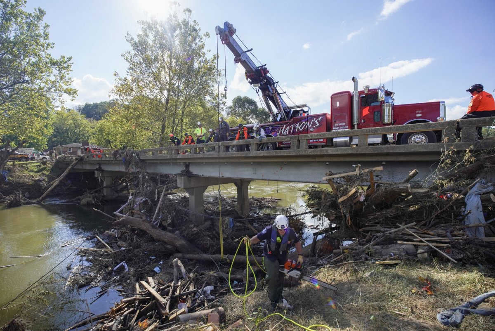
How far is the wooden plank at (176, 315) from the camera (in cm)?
483.6
